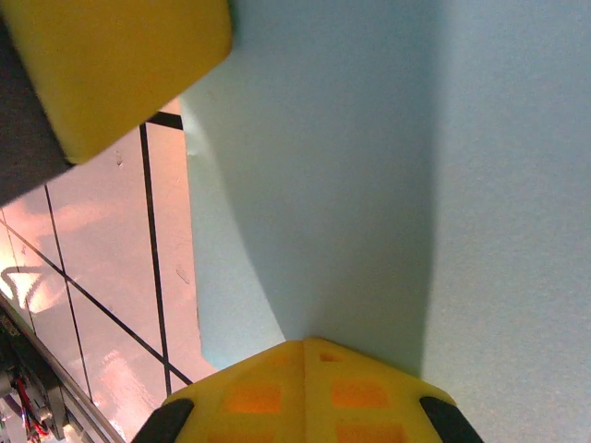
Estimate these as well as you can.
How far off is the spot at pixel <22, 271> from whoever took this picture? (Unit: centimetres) 27.1 centimetres
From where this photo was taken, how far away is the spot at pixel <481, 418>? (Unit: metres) 0.069 metres
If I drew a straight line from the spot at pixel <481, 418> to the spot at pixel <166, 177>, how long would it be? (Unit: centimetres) 10.2 centimetres
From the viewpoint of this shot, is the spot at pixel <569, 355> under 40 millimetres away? Nope
